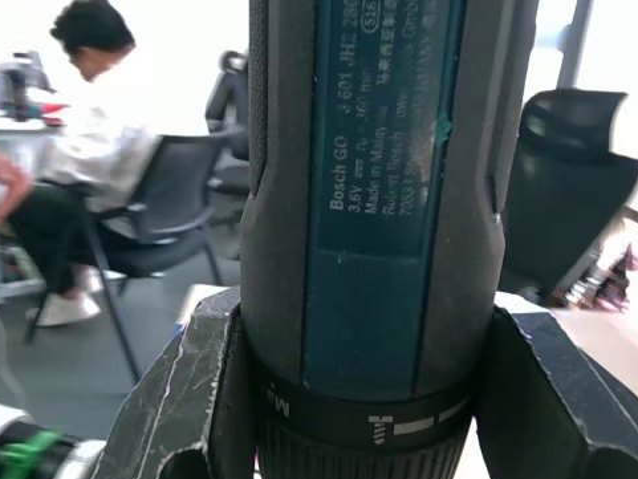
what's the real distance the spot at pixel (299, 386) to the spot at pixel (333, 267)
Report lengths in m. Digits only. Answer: 0.019
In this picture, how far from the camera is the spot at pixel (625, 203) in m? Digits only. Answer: 0.996
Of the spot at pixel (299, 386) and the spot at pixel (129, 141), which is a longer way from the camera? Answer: spot at pixel (129, 141)
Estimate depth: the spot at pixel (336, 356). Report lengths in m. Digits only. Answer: 0.068
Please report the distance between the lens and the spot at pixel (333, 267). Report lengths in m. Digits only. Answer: 0.065
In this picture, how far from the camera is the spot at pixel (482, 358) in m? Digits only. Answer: 0.079
